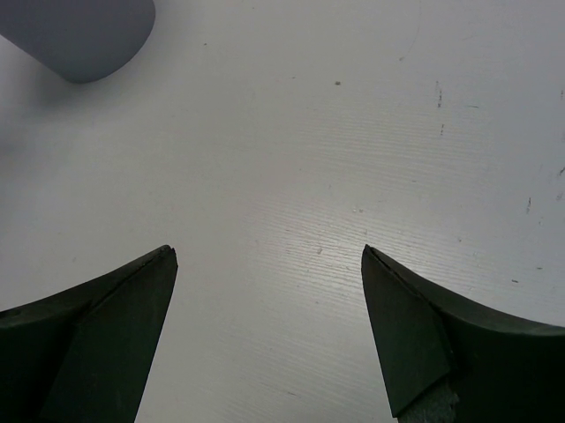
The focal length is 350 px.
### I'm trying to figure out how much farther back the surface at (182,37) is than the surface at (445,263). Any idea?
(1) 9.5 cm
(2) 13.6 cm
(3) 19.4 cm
3

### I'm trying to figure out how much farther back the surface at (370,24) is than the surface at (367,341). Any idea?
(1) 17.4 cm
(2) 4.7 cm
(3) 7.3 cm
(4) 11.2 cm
4

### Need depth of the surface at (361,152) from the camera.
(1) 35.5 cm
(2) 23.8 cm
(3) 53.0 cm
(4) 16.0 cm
1

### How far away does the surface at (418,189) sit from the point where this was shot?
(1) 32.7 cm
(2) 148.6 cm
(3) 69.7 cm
1

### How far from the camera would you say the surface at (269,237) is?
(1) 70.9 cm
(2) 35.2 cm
2

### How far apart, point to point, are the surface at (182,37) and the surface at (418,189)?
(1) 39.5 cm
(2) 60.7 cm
1

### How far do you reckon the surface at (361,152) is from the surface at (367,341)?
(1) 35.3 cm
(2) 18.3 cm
2

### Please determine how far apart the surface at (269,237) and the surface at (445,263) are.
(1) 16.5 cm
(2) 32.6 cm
1

